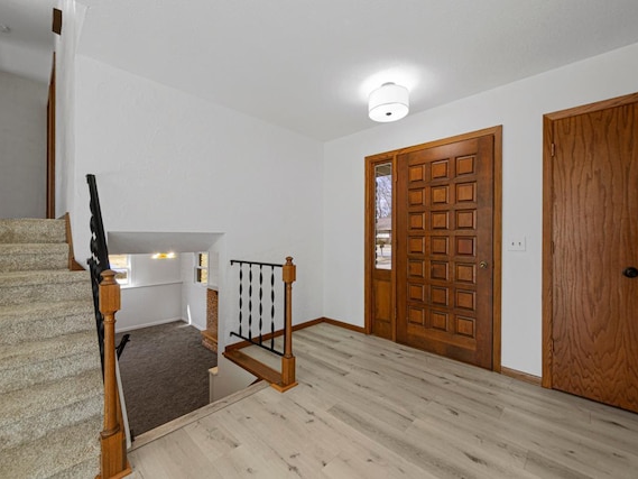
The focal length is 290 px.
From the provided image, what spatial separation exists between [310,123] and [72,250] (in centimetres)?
253

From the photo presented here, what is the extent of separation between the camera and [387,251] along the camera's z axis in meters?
3.29

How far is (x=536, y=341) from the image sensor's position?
7.57 feet

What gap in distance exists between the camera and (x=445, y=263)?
9.16 feet

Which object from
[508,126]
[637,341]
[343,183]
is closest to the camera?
[637,341]

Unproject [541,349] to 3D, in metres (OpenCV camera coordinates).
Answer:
(1.74, 0.87, 2.28)

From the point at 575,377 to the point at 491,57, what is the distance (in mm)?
2405

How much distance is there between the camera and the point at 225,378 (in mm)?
2971

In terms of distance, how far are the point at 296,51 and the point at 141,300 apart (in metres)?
5.64

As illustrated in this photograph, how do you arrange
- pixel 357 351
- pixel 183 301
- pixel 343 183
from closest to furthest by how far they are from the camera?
pixel 357 351 → pixel 343 183 → pixel 183 301

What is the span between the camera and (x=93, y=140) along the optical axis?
216 cm

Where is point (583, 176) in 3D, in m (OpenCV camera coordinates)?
(1.92, -0.46, 2.11)

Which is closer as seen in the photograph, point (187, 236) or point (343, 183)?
point (187, 236)

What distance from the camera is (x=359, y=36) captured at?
73.6 inches

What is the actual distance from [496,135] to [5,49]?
521cm

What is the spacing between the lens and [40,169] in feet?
12.5

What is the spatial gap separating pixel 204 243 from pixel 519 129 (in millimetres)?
3140

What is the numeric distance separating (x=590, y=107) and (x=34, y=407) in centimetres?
379

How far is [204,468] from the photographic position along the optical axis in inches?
56.6

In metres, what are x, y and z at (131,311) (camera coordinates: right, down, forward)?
(-3.67, 1.41, 5.59)

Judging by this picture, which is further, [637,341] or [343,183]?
[343,183]

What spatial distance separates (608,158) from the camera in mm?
2025
